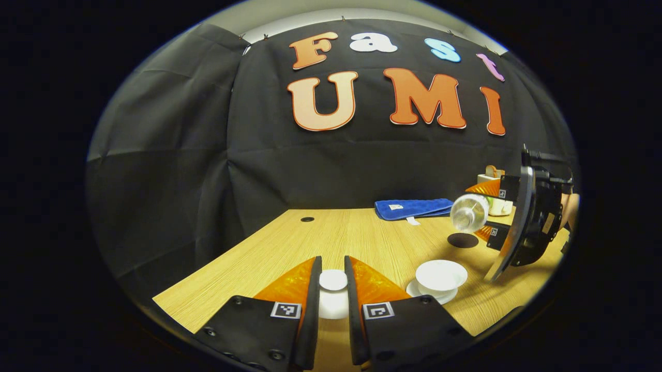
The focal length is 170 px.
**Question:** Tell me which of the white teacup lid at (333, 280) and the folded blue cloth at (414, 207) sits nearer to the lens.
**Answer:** The closer one is the white teacup lid.

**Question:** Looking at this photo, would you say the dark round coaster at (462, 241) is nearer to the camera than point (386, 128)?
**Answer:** Yes

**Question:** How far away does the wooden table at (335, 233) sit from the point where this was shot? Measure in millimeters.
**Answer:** Maybe 502 mm.

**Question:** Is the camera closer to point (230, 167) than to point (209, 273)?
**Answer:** No

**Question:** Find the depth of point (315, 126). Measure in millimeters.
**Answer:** Depth: 634 mm.

